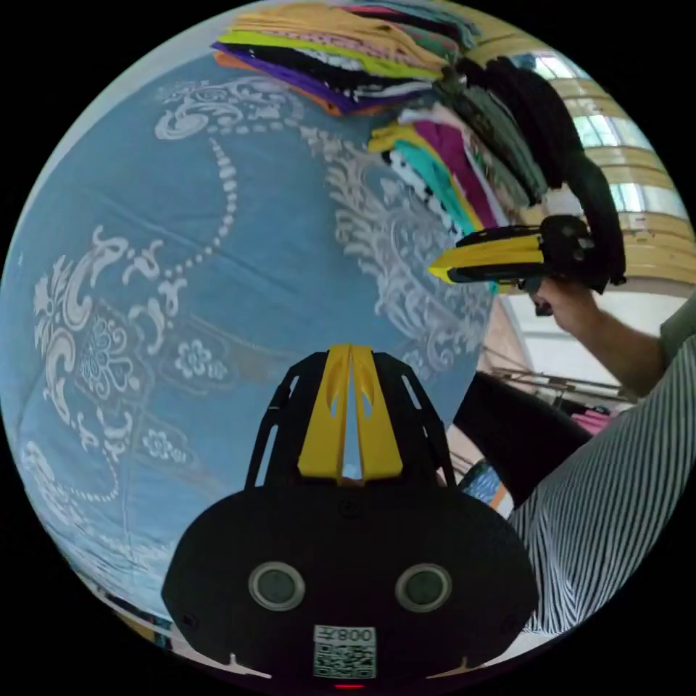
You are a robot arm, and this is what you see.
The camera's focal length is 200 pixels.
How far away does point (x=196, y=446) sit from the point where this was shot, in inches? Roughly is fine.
8 in.
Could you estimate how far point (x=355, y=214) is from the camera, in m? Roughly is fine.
0.28 m.
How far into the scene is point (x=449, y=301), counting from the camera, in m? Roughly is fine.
0.39 m.
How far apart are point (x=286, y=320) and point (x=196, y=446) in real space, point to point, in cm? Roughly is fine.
22 cm.
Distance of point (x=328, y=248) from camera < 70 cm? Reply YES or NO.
YES.
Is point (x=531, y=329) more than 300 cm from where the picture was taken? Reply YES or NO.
NO.
